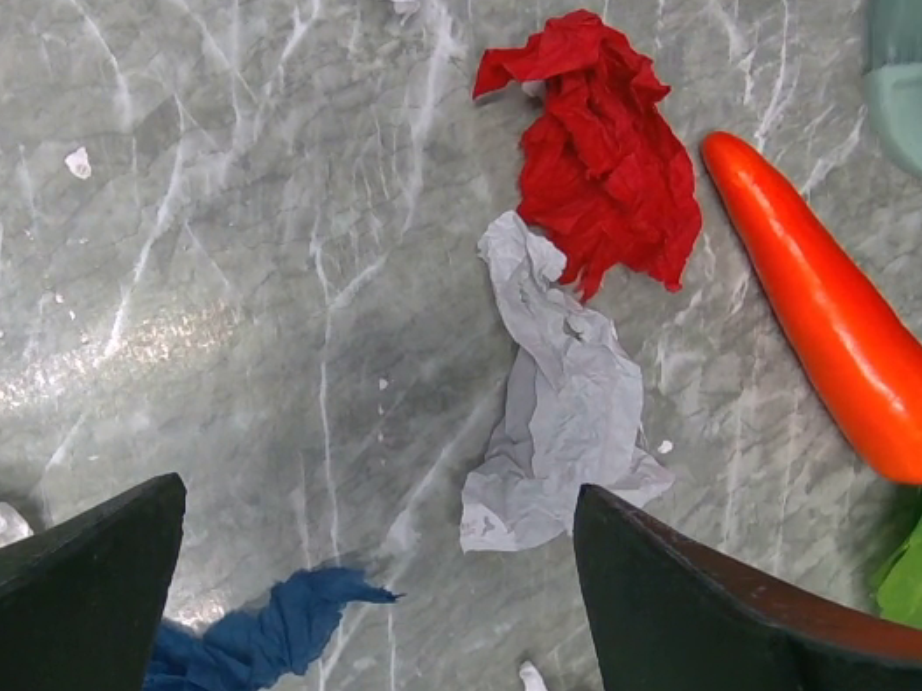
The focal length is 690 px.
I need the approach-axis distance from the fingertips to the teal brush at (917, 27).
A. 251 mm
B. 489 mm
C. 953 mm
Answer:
A
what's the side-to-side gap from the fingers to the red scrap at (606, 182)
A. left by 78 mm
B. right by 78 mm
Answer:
B
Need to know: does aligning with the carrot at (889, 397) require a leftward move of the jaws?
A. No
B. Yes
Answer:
A
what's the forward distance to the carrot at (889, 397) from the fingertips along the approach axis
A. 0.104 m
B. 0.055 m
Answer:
A
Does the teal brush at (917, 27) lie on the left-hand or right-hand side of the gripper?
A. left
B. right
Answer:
B
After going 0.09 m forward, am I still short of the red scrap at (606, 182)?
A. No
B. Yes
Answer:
B
